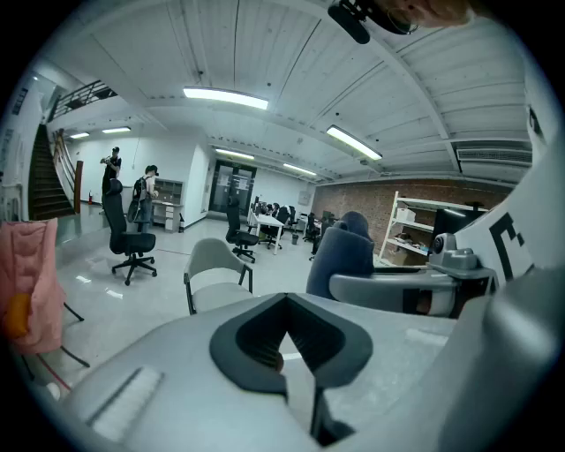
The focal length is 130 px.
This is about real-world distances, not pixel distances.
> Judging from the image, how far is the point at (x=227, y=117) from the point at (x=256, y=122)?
approximately 0.68 m
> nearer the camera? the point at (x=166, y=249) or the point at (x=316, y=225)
the point at (x=166, y=249)
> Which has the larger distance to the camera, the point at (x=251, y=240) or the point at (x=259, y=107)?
the point at (x=251, y=240)
